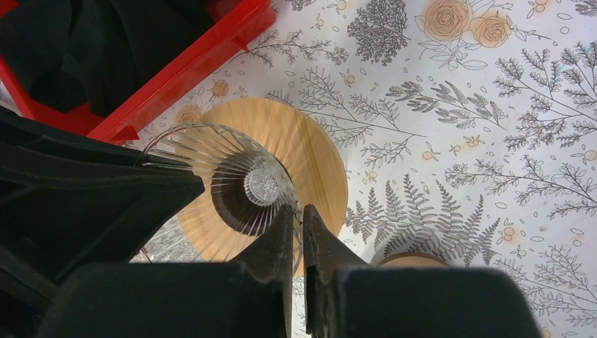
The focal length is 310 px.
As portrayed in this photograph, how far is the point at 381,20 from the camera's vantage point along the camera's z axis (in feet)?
0.95

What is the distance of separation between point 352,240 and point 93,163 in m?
0.26

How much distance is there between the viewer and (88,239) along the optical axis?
127 mm

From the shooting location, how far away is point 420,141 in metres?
0.30

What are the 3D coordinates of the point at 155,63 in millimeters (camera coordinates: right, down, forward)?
(-145, -109, 300)

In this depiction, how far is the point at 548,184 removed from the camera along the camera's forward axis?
0.904ft

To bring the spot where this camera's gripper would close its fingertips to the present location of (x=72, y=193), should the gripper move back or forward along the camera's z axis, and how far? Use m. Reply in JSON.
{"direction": "back", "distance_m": 0.034}

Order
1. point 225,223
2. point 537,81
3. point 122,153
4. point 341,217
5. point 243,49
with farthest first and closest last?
1. point 243,49
2. point 537,81
3. point 225,223
4. point 341,217
5. point 122,153

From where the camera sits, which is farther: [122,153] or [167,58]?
[167,58]

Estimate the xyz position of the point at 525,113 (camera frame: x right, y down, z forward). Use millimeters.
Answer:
(202, -53, 272)

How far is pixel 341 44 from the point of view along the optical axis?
30.2cm

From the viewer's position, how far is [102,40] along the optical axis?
28.7cm

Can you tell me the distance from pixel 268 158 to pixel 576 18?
28.5cm

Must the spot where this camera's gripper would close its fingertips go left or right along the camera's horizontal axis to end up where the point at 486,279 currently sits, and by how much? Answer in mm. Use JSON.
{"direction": "right", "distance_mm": 21}

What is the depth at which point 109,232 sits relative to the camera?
13.3 centimetres

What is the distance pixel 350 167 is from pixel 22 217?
0.26 meters

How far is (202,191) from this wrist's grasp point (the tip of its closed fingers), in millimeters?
60

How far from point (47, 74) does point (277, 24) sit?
25.9 cm

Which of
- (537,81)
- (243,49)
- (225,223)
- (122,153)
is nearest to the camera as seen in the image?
(122,153)

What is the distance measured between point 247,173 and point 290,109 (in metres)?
0.05

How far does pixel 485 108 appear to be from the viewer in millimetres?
279

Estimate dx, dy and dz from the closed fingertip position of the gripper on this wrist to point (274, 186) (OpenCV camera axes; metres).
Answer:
(-0.017, -0.009, 0.052)

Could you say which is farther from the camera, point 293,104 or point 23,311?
point 293,104

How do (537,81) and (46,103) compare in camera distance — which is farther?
(46,103)

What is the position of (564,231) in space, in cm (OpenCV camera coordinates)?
(24.4, 5.4, 27.8)

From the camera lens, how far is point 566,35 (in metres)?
0.26

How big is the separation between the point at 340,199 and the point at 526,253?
0.23 m
